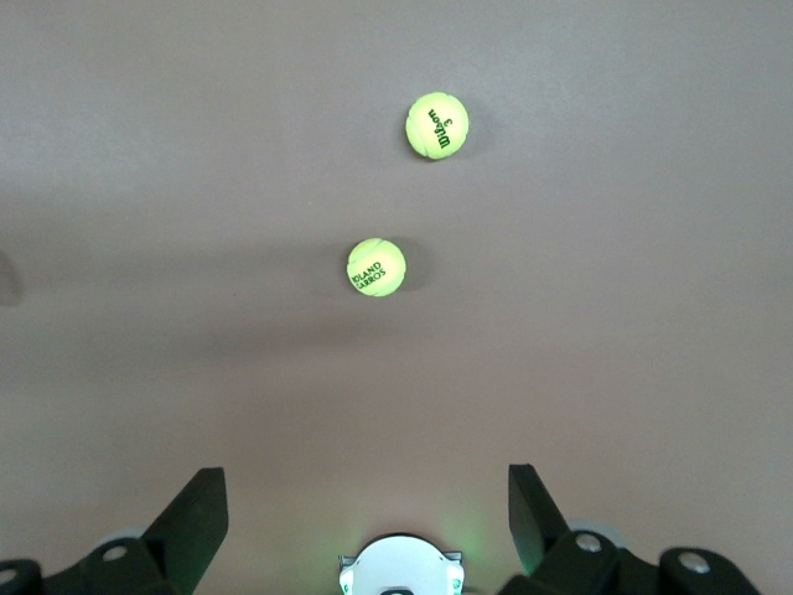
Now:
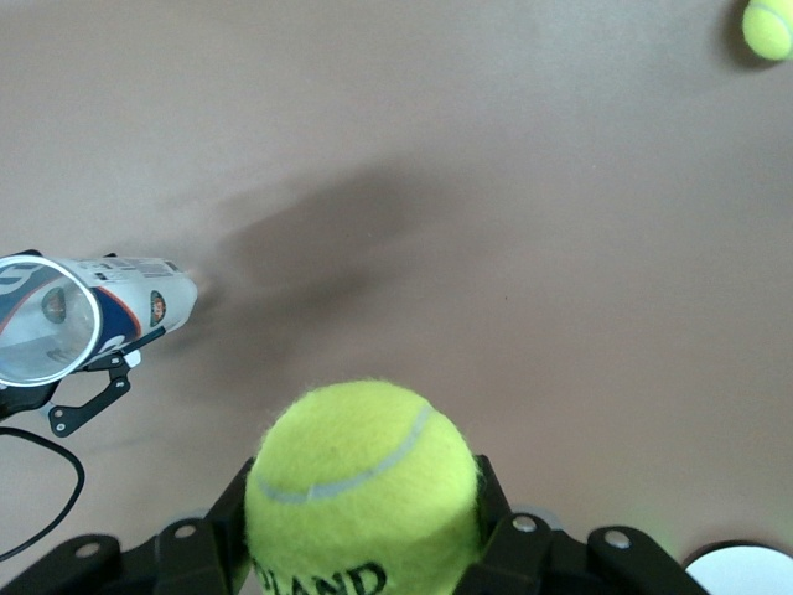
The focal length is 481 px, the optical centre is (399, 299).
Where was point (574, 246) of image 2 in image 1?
[292, 262]
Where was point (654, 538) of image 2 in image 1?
[346, 526]
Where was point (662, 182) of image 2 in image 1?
[360, 226]
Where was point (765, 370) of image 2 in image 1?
[430, 388]
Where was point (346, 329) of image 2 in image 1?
[98, 298]
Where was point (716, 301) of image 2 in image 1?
[396, 327]
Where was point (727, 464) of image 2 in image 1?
[403, 464]
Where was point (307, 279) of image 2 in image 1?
[68, 248]
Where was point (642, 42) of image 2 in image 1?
[350, 119]
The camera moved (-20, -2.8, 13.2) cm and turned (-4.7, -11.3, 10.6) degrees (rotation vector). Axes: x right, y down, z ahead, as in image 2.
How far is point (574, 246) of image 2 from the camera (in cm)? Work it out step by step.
In image 1: (292, 262)
Lens distortion: small
Corrected for the turn = (292, 262) rotated by (4.7, 11.3, -10.6) degrees = (379, 235)
Shift in x = 379 - 574 = -195 px
Pixels from centre = 379 - 399 = -20 px
Depth = (focal length · move right - pixels from centre · move ahead) / shift = (481 · (-20) - (-20) · 13.2) / (-195) = (-9620 - (-264)) / (-195) = -9356 / (-195) = 48.0 cm
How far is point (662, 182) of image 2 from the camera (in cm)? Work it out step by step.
In image 1: (360, 226)
Lens distortion: small
Corrected for the turn = (360, 226) rotated by (4.7, 11.3, -10.6) degrees = (438, 185)
Shift in x = 438 - 662 = -224 px
Pixels from centre = 438 - 399 = 39 px
Depth = (focal length · move right - pixels from centre · move ahead) / shift = (481 · (-20) - 39 · 13.2) / (-224) = (-9620 - 514.8) / (-224) = -10134.8 / (-224) = 45.2 cm
